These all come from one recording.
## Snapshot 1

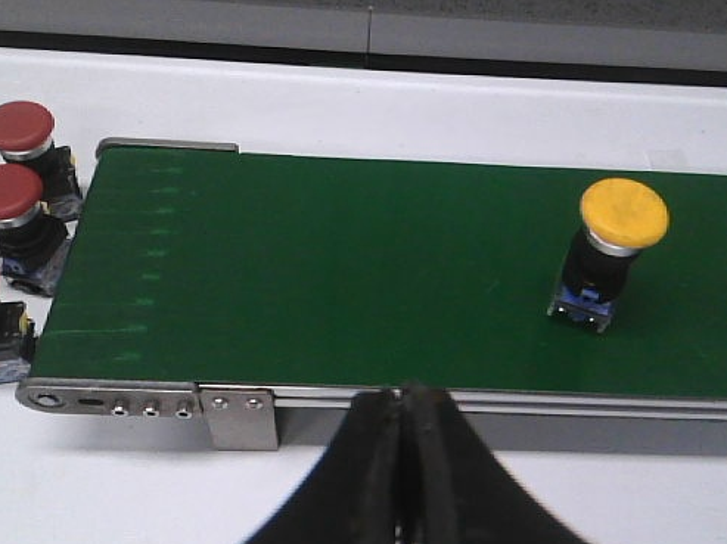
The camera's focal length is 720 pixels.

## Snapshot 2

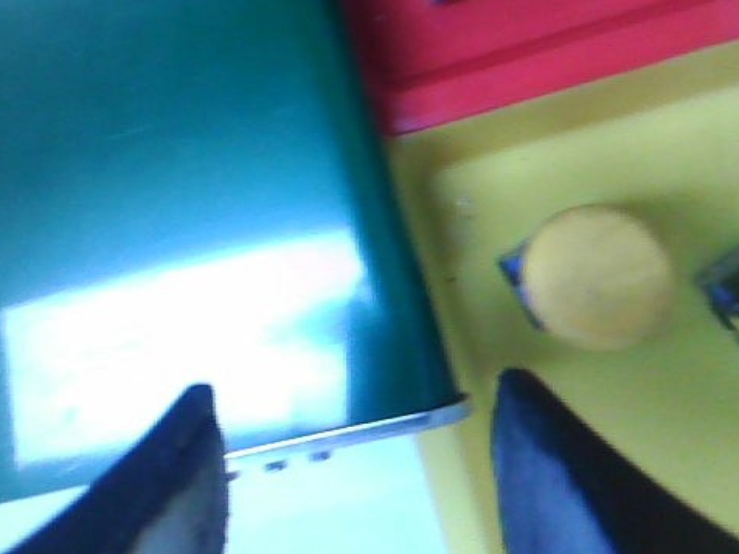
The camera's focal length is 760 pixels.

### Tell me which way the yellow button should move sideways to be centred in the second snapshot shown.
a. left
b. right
a.

